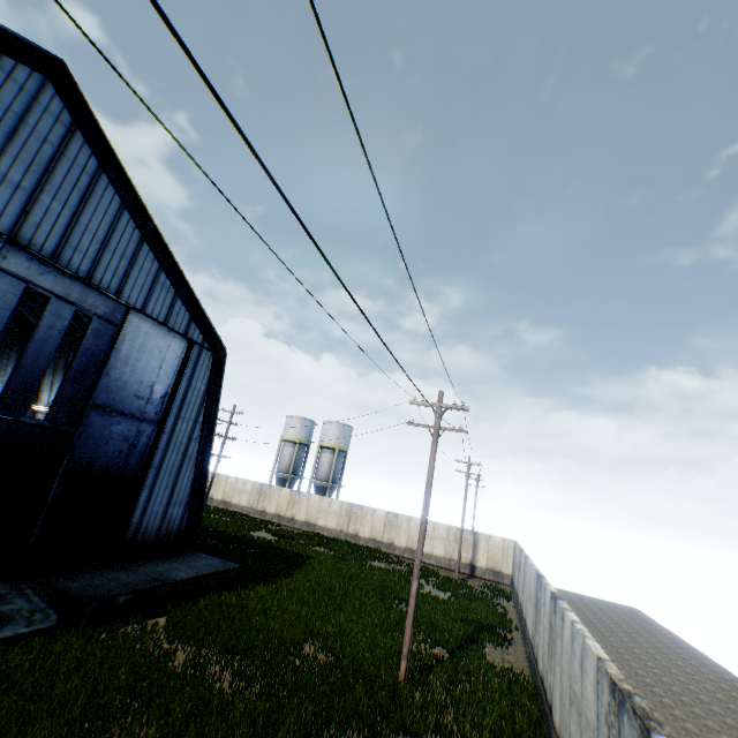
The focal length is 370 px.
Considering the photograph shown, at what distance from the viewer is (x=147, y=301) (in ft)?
55.1

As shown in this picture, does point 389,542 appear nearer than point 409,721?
No

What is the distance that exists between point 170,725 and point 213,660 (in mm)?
3745

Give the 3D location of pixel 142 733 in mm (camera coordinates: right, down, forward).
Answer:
(-4865, 7835, 7922)

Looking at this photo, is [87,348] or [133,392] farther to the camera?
[133,392]

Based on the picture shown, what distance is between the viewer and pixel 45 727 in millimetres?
7250

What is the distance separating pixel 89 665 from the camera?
932 centimetres

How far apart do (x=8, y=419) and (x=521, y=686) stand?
19.5m

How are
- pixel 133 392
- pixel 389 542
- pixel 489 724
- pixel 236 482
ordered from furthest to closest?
pixel 236 482 → pixel 389 542 → pixel 133 392 → pixel 489 724

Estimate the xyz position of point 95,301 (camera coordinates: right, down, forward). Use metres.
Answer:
(-10.79, -2.66, 14.54)

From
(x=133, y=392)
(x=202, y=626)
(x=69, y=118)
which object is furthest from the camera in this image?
(x=133, y=392)

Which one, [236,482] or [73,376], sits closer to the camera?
[73,376]

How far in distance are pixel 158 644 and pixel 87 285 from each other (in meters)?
12.8

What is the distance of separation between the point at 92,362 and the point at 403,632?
56.5 ft

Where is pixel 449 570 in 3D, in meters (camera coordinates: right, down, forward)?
(7.28, 18.29, 33.53)

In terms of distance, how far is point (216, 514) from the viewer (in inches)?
1464

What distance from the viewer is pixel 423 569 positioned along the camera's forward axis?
98.8 feet

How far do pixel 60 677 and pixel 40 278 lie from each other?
470 inches

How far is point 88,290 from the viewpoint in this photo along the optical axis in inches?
562

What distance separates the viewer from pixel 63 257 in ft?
44.5

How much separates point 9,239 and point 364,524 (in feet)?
111

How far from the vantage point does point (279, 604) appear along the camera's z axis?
52.1 feet

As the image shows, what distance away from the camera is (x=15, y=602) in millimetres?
11312
